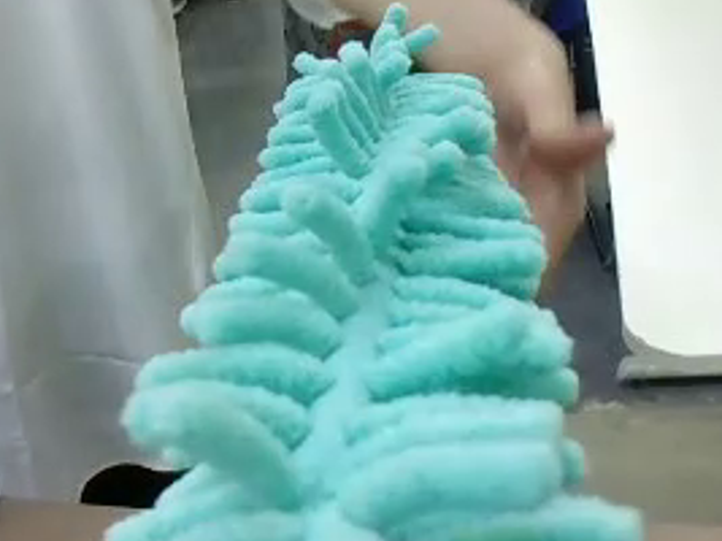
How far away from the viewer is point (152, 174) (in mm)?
675

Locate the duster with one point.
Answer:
(366,428)

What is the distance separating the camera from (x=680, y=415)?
1.774 meters

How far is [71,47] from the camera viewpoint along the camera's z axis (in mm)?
618

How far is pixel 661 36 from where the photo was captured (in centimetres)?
107.3

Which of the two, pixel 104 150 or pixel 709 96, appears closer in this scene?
pixel 104 150

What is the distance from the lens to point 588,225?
2373 millimetres

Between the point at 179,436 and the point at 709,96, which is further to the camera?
the point at 709,96

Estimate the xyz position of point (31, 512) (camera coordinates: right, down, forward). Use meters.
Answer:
(-0.192, 0.144, 0.539)

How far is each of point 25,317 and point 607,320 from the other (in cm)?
156.7

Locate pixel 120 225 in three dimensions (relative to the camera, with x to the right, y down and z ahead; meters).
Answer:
(-0.169, -0.030, 0.669)

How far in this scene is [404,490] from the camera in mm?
91

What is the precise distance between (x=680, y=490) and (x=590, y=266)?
0.730 metres

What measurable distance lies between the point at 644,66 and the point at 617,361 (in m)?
1.033

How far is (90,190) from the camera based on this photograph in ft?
2.153

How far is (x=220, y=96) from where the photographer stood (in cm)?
364.1

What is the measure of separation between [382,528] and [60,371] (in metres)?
0.681
